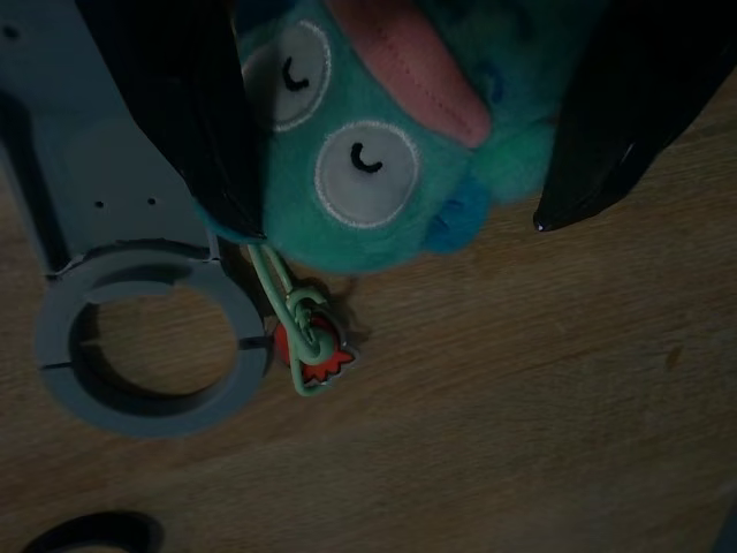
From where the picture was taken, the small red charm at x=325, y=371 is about 24 centimetres away.
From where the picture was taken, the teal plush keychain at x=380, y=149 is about 9 centimetres away.
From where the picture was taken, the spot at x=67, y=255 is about 18 centimetres away.
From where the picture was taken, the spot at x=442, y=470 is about 31 centimetres away.
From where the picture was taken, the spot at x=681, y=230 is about 27 centimetres away.
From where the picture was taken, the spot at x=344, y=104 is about 9 centimetres away.
